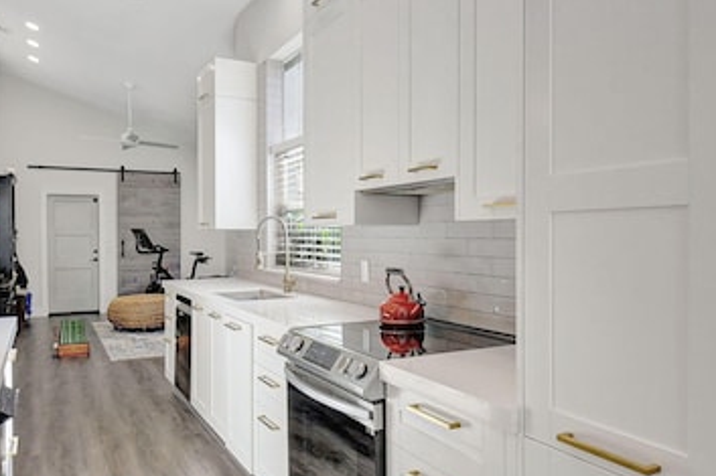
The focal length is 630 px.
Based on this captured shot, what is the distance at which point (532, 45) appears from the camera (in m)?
1.33

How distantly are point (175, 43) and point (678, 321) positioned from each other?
614 cm

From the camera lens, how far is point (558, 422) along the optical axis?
4.03 feet

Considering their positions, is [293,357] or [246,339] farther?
[246,339]

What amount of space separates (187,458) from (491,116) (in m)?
2.67

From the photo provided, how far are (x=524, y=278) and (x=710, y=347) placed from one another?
0.44 metres

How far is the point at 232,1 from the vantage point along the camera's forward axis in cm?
520

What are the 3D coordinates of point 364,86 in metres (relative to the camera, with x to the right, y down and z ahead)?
(0.03, -0.59, 2.53)

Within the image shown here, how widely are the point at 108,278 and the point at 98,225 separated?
2.78 ft

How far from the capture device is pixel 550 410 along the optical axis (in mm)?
1249

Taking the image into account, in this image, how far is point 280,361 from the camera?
8.61 ft

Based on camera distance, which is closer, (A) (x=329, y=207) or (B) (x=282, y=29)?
(A) (x=329, y=207)

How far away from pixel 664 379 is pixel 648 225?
0.26 metres

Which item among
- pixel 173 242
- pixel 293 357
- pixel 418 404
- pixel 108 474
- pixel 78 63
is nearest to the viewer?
pixel 418 404

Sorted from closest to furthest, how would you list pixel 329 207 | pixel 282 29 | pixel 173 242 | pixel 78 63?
pixel 329 207 → pixel 282 29 → pixel 78 63 → pixel 173 242

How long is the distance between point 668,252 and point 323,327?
1652 mm

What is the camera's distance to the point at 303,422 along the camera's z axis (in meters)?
2.26

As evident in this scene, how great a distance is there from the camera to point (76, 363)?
614cm

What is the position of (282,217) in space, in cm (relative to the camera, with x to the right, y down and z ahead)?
(-52, -13, 441)

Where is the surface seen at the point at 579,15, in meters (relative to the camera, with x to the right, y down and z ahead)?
(0.42, -0.41, 1.22)

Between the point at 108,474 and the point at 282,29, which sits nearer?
the point at 108,474

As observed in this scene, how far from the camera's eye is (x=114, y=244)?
1004cm

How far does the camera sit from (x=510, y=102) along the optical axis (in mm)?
1790
